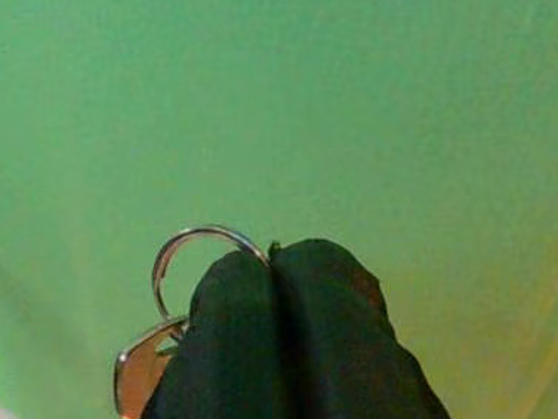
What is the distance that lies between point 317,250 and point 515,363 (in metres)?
0.06

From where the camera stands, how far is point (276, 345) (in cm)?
7.0

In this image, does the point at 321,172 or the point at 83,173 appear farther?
the point at 83,173

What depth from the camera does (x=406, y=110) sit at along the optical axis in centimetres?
11.6

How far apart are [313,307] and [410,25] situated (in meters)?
0.06

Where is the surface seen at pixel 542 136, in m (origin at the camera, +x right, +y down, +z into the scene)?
(0.045, -0.012, 0.106)

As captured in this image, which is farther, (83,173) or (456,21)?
(83,173)

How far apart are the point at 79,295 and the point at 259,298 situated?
0.15 meters

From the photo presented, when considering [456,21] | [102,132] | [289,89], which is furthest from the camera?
[102,132]

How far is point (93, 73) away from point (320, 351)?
110 mm

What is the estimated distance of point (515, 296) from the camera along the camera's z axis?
0.407 ft

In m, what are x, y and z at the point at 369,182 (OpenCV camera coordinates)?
(0.019, -0.006, 0.127)

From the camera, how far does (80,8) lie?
0.14 m

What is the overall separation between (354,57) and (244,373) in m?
0.07

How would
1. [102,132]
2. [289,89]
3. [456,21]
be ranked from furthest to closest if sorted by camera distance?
[102,132], [289,89], [456,21]

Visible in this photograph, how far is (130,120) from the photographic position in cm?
15.2

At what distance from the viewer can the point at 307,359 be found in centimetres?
6.8

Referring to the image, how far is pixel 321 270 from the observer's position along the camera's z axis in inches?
3.42

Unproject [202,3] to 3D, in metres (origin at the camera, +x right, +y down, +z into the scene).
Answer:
(-0.016, -0.043, 0.125)

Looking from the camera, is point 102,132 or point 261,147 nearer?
point 261,147

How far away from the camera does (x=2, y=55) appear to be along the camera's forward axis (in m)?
0.16

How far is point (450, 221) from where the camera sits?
0.12 meters
